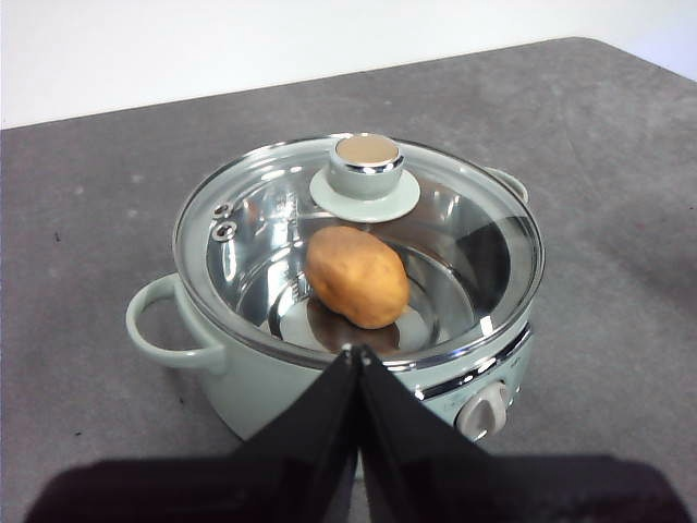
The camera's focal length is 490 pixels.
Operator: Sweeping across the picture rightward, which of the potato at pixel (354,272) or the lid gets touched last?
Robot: the lid
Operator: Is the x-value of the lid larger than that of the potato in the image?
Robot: yes
